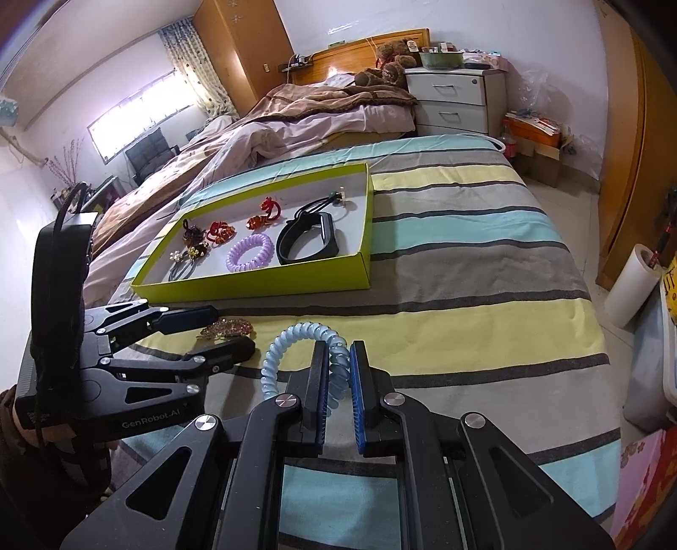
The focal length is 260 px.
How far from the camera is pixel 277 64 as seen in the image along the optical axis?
1743mm

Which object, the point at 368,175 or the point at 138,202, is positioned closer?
the point at 368,175

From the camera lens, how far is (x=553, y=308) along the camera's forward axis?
0.128m

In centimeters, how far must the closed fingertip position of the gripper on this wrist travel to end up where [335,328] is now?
4.6

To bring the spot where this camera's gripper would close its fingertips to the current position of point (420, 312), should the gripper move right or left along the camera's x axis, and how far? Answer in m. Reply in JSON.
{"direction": "right", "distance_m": 0.053}

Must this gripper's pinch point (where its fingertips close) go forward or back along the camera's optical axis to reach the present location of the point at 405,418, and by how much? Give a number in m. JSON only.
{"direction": "back", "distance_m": 0.061}

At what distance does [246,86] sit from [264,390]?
2.626 m

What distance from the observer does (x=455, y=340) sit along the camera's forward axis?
0.468 feet

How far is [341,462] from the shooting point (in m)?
0.113

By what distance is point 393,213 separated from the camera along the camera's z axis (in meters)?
0.240

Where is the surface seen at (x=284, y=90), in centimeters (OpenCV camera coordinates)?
(-43.4, -160.4, 169.4)

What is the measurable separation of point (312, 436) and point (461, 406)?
9.0 cm

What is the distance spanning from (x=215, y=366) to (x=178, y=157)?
2.100 meters

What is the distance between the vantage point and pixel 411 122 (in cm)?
105.9

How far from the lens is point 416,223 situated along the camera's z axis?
22.0 centimetres

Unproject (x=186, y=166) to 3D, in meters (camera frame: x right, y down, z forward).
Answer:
(-0.816, -0.642, 1.141)

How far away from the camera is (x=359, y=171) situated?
265 mm

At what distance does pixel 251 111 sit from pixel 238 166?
5.257ft

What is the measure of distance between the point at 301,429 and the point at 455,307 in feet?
0.415

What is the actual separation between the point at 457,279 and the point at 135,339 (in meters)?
0.241

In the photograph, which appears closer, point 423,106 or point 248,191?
point 248,191

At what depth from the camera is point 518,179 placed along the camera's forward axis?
0.229 m

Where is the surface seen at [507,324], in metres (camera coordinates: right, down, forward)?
(0.106, 0.025, 0.136)

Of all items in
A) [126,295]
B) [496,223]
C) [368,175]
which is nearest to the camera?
[496,223]

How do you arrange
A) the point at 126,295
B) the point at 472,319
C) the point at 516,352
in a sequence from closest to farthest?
the point at 516,352 < the point at 472,319 < the point at 126,295

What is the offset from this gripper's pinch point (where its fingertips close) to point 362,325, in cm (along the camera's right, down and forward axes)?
(1.6, -1.0, 4.0)

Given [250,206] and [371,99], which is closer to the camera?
[250,206]
